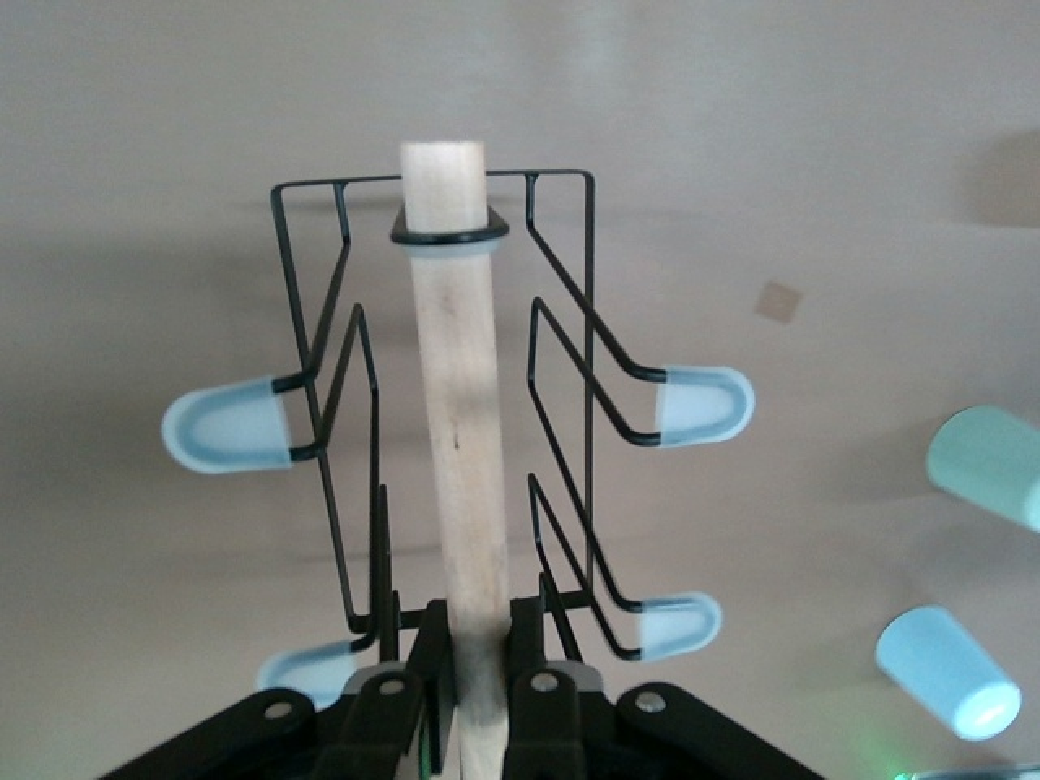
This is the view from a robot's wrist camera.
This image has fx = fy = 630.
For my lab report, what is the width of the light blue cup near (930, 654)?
6.6 centimeters.
